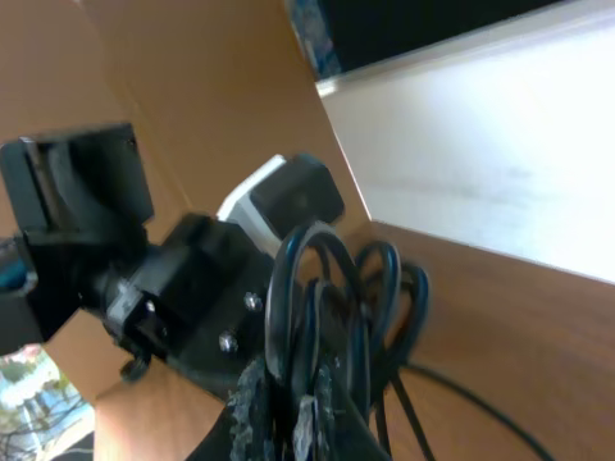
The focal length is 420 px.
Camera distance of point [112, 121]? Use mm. 830
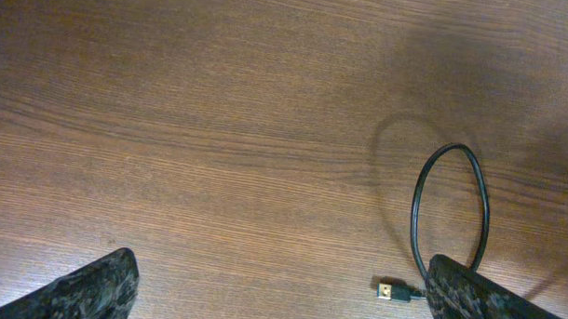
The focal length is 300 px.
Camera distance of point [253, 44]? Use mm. 309
